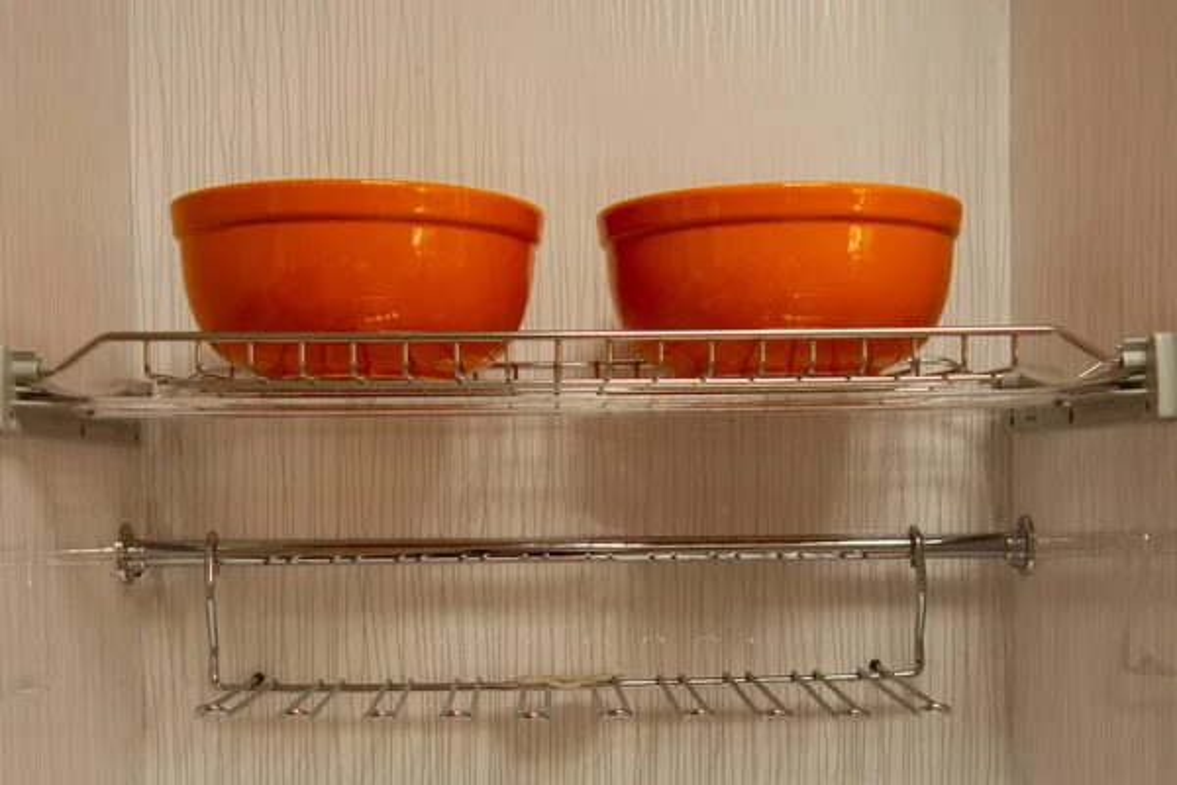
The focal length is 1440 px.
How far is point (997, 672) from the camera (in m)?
0.94
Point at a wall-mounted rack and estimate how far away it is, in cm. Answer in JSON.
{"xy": [550, 683], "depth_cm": 87.6}
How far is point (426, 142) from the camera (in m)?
0.93
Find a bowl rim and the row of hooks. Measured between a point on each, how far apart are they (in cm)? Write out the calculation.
Bowl rim: at (354, 205), depth: about 71.5 cm
Row of hooks: at (603, 695), depth: about 94.3 cm
Gap in the image plane: about 31.8 cm
Depth gap = 94.3 - 71.5 = 22.8 cm
Straight-line distance = sqrt(gap in the image plane^2 + depth gap^2) = sqrt(31.8^2 + 22.8^2) = 39.1 cm
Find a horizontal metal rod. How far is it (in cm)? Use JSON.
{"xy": [575, 552], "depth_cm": 88.8}
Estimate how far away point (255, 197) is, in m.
0.72
